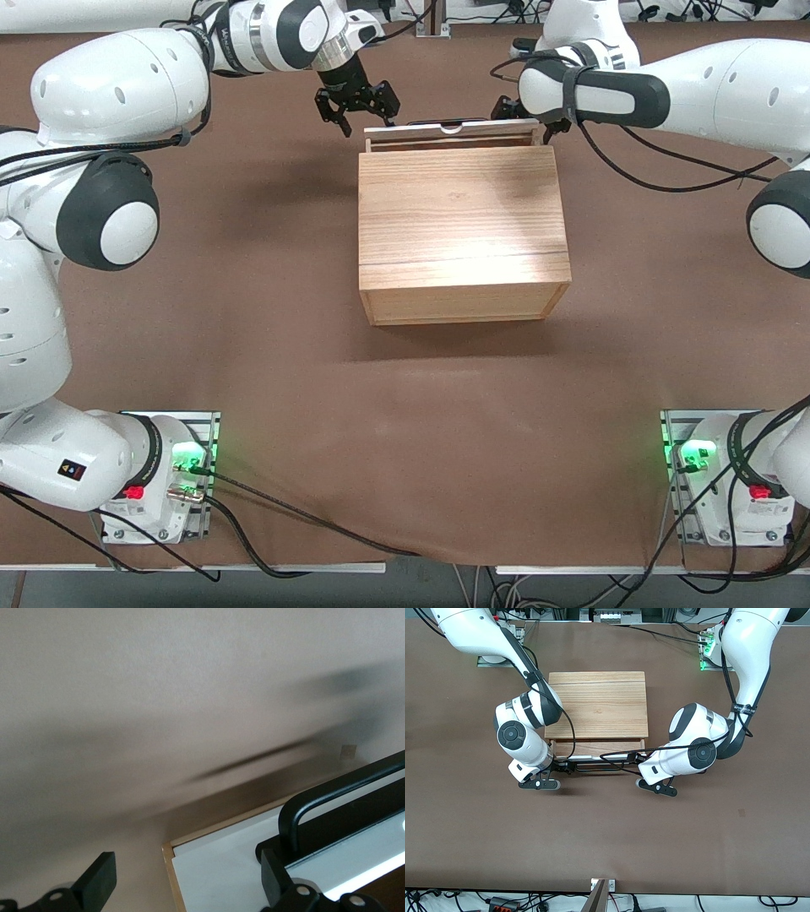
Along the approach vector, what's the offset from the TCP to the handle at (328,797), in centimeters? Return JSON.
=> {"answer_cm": 2.8}
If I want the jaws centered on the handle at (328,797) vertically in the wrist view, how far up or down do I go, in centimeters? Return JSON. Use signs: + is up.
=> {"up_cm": 3.3}
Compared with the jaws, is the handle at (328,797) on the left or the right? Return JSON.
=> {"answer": "right"}
